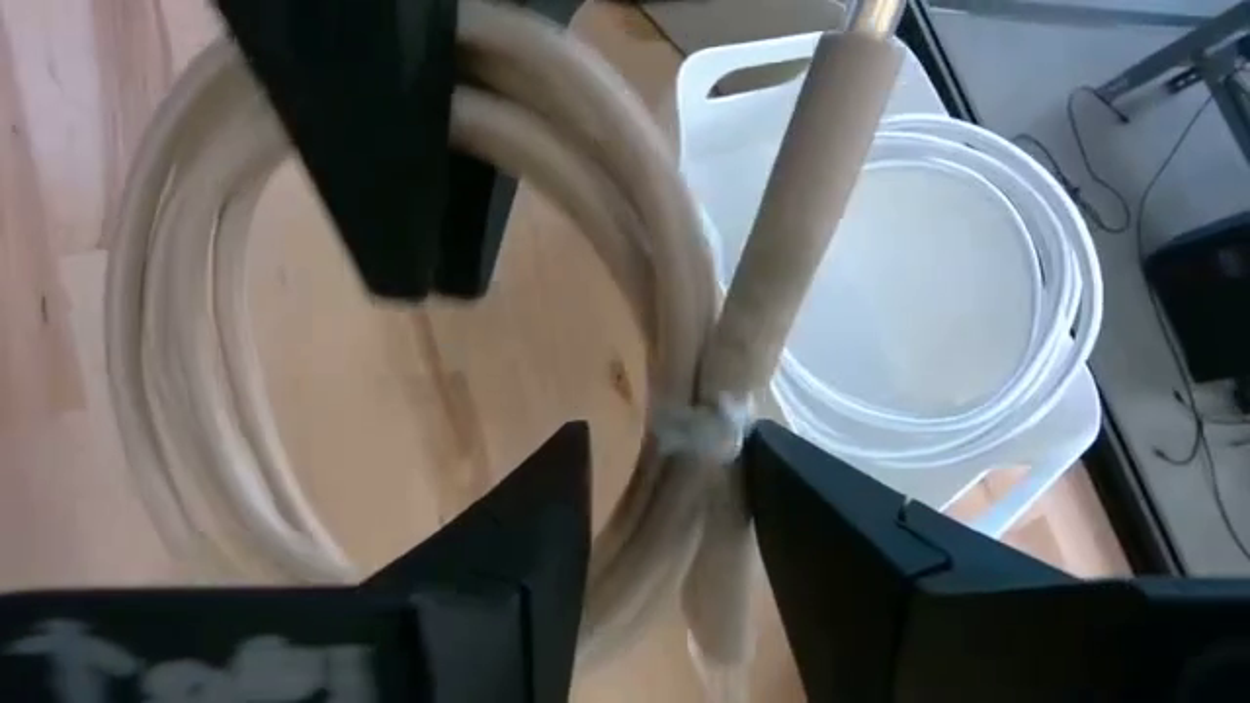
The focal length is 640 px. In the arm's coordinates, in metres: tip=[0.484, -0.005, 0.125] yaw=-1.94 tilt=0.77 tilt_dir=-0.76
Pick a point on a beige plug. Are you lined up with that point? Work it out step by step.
Beige plug: at (811, 176)
Spot straight below the gripper: (684, 457)
Offset right in the picture ≈ 0.001 m
Offset up in the picture ≈ 0.031 m
Picture right, in the arm's axes = (cos(yaw), sin(yaw)) = (cos(-1.94), sin(-1.94)) = (-0.361, -0.933)
Picture up, in the arm's axes = (-sin(yaw), cos(yaw)) = (0.933, -0.361)
Move = offset right × picture right + offset up × picture up = 0.001 × (-0.361, -0.933) + 0.031 × (0.933, -0.361) = (0.029, -0.012) m
Target = tip + move = (0.484, -0.005) + (0.029, -0.012) = (0.513, -0.017) m
Length of the move = √(0.029² + (-0.012)²) = 0.031 m
Lined up (within 0.02 m)? 0.031 ≥ 0.02, so no
